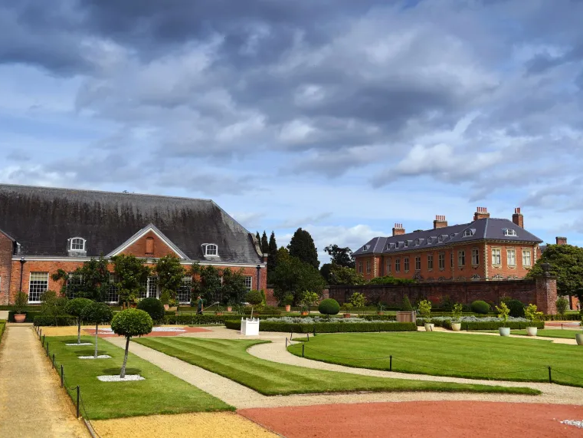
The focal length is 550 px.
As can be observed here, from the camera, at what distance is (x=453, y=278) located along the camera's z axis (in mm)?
70235

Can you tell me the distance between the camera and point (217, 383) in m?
15.3

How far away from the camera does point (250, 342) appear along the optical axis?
2578 cm

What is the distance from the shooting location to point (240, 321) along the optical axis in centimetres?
3463

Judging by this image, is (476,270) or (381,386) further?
(476,270)

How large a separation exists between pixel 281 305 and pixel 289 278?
3350mm

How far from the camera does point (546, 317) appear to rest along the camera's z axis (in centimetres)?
4442

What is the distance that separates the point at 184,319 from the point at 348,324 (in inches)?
450

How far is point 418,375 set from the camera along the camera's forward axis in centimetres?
1704

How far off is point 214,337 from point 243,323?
9.30ft

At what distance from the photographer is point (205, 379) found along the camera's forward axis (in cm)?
1590

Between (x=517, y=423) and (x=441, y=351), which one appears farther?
(x=441, y=351)

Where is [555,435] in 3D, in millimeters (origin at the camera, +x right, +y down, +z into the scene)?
(5016, 4101, 10496)

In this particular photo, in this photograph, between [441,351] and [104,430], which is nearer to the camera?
[104,430]

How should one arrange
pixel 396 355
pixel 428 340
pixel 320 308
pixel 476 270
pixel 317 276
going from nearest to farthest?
pixel 396 355
pixel 428 340
pixel 320 308
pixel 317 276
pixel 476 270

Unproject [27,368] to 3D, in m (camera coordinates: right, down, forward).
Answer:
(-8.38, 4.75, 17.60)

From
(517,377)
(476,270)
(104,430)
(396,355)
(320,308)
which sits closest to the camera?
(104,430)

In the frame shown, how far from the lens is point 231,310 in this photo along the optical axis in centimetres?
4953

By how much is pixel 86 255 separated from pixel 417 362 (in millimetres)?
37047

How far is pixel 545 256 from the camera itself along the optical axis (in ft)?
213

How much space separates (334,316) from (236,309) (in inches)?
359

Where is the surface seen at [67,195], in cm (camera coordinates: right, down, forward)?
(-2113, -224, 5226)

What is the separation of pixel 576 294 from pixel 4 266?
57771 mm
